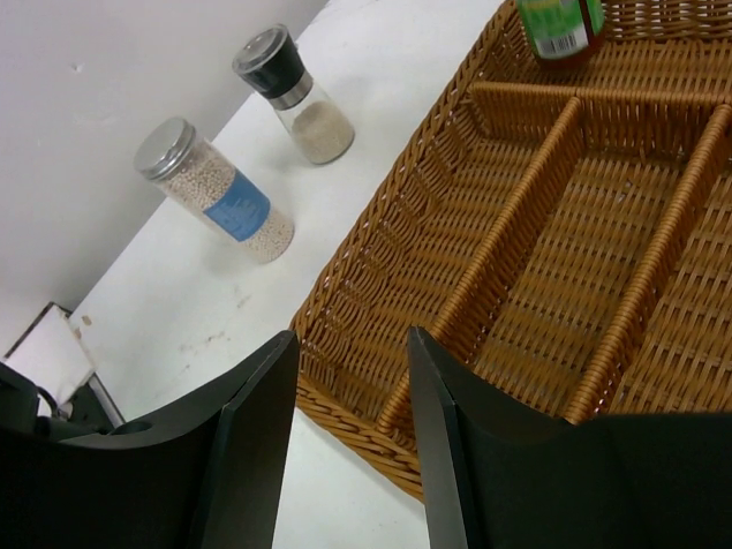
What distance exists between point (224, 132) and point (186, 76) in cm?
10.5

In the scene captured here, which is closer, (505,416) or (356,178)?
(505,416)

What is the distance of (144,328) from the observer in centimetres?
51.6

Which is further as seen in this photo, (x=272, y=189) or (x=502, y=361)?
(x=272, y=189)

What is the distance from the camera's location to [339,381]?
338mm

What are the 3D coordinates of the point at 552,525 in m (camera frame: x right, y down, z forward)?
(0.016, 0.021, 0.038)

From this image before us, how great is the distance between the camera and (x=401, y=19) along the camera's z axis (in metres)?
0.579

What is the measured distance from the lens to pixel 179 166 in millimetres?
364

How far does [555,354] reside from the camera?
27.7 cm

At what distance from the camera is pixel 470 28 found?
0.497 m

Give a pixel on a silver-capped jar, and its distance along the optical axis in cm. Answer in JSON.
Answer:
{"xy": [210, 189], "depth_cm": 38.8}

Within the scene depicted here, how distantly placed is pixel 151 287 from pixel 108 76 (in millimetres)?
298

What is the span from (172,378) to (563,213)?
1.271 ft

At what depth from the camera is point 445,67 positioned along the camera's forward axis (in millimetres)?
484

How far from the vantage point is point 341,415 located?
0.267m

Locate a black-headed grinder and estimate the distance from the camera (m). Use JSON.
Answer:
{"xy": [291, 96], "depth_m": 0.434}

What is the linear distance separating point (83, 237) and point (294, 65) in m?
0.434

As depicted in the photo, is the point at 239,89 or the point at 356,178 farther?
the point at 239,89

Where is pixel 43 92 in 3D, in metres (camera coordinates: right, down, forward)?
(-0.402, -0.226, 0.562)
